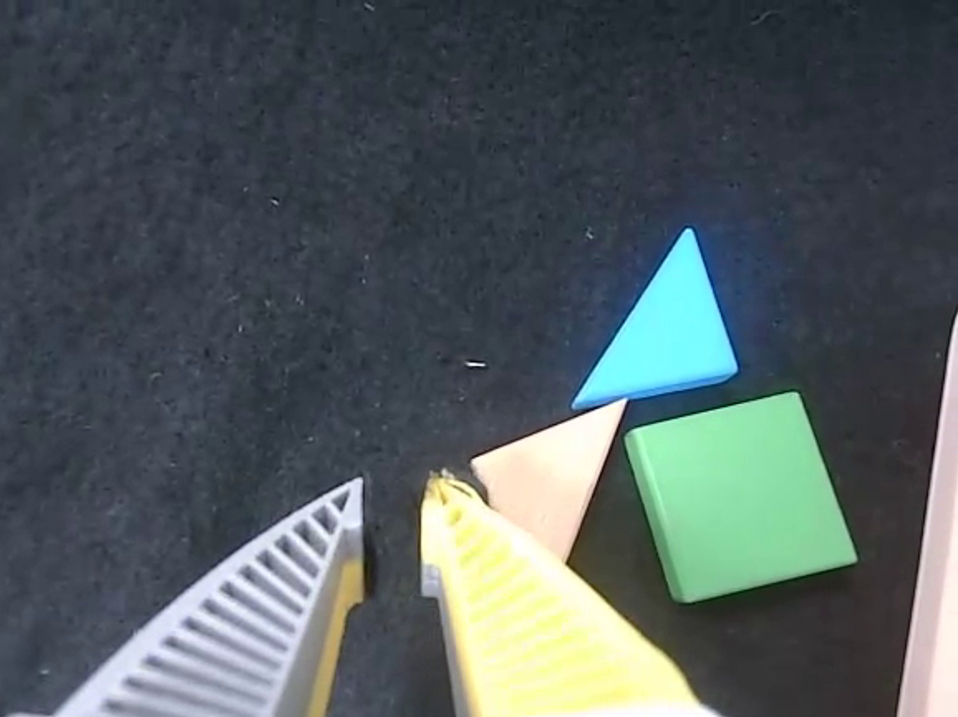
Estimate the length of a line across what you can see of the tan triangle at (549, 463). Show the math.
Physical size ~ 1.9 cm
Opposite edges: (503, 446), (596, 481)
Apparent size = sqrt((596 - 503)**2 + (481 - 446)**2) = 99 px
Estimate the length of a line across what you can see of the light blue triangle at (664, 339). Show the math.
Physical size ~ 2.3 cm
Opposite edges: (628, 316), (727, 379)
Apparent size = sqrt((727 - 628)**2 + (379 - 316)**2) = 117 px
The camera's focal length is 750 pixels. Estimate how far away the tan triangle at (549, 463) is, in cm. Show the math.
Depth = focal length * physical size / apparent size = 750 * 1.9 / 99 = 14.4 cm
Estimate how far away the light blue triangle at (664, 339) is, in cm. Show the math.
Depth = focal length * physical size / apparent size = 750 * 2.3 / 117 = 14.7 cm
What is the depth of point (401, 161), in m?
0.172
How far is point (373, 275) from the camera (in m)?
0.165
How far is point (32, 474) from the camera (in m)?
0.157
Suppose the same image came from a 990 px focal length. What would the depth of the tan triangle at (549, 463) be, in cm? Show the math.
Depth = focal length * physical size / apparent size = 990 * 1.9 / 99 = 19.0 cm
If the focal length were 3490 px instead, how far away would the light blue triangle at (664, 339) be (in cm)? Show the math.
Depth = focal length * physical size / apparent size = 3490 * 2.3 / 117 = 68.6 cm
